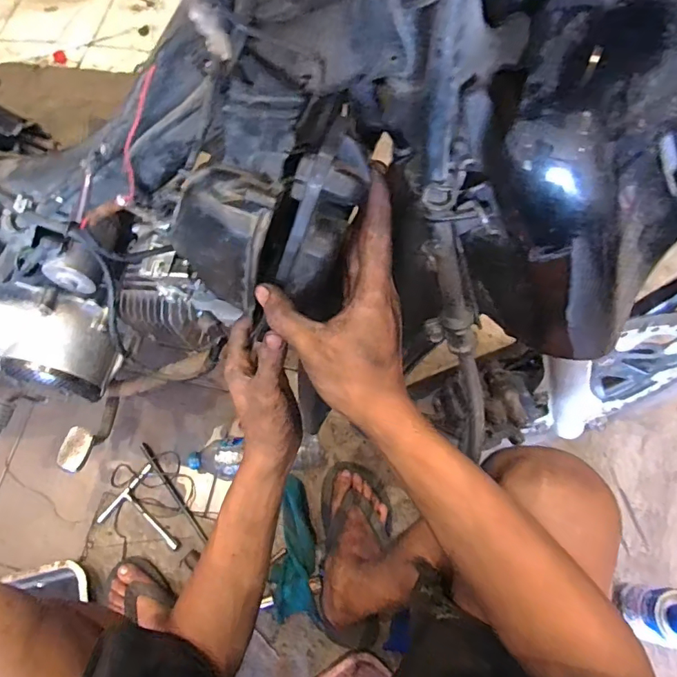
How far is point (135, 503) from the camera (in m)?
0.839
